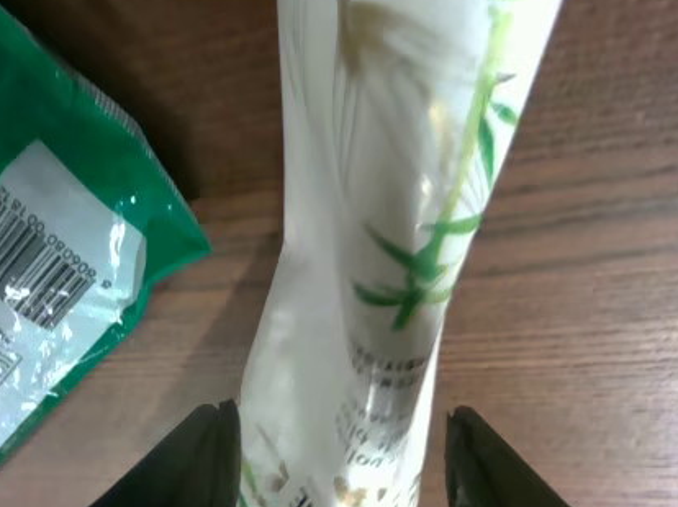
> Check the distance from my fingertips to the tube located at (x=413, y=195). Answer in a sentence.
The Euclidean distance from the gripper fingertips to the tube located at (x=413, y=195) is 4.6 centimeters.
